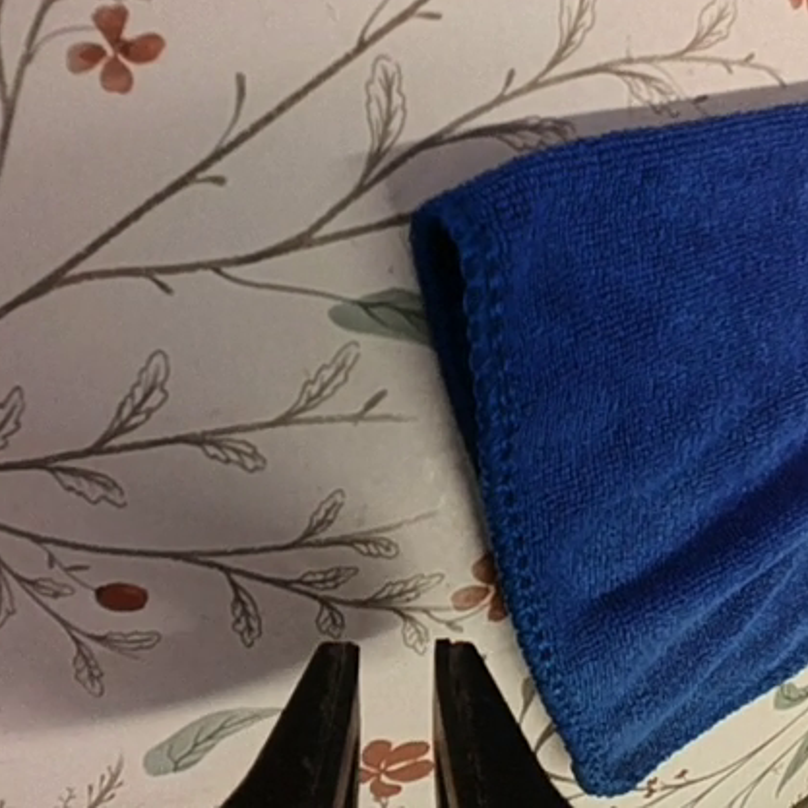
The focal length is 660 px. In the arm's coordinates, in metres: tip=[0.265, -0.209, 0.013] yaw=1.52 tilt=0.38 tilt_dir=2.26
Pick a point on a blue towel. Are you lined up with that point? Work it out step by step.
Blue towel: pixel (731, 353)
Spot straight below the gripper: (379, 629)
Offset right in the image ≈ 0.064 m
Offset up in the image ≈ 0.044 m
Image right, in the arm's axes = (cos(yaw), sin(yaw)) = (cos(1.52), sin(1.52)) = (0.051, 0.999)
Image up, in the arm's axes = (-sin(yaw), cos(yaw)) = (-0.999, 0.051)
Move = offset right * image right + offset up * image up = 0.064 * (0.051, 0.999) + 0.044 * (-0.999, 0.051) = (-0.041, 0.066) m
Goal = tip + move = (0.265, -0.209) + (-0.041, 0.066) = (0.224, -0.143) m
Length of the move = sqrt((-0.041)^2 + 0.066^2) = 0.078 m
Lined up (within 0.02 m)? 0.078 >= 0.02, so no
